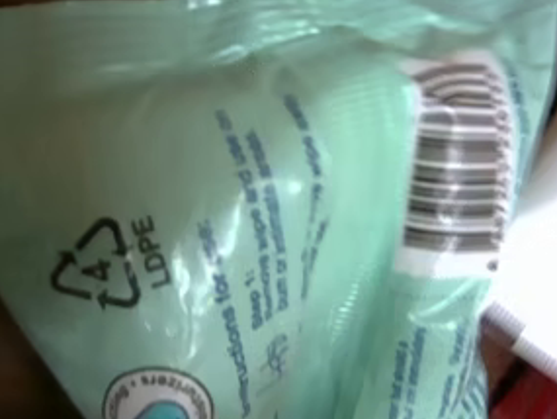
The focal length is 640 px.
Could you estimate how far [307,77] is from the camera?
0.259 feet

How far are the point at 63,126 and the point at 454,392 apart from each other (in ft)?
0.241

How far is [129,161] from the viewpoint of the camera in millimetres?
67

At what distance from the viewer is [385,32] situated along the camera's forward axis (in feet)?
0.299

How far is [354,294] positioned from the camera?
8.8 cm

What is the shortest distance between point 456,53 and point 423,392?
0.167ft

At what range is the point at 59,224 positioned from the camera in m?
0.065

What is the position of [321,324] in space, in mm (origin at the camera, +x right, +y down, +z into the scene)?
(5, 15, 84)

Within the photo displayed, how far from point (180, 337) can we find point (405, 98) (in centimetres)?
4.2

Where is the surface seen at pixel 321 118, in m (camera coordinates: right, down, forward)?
(0.005, -0.011, 0.076)

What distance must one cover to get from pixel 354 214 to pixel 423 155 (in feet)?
0.044

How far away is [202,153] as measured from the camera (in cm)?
6.9

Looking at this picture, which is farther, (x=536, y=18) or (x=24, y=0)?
(x=536, y=18)

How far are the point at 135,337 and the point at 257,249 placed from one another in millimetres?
16

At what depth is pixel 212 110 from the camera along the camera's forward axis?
0.072 metres

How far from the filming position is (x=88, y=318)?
6.6 centimetres

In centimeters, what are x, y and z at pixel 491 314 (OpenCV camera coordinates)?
(3.2, 1.6, 10.2)

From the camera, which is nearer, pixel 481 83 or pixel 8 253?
pixel 8 253

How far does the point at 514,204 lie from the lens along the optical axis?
9.2 cm

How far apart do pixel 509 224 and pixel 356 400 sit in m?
0.034

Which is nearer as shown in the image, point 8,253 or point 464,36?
point 8,253
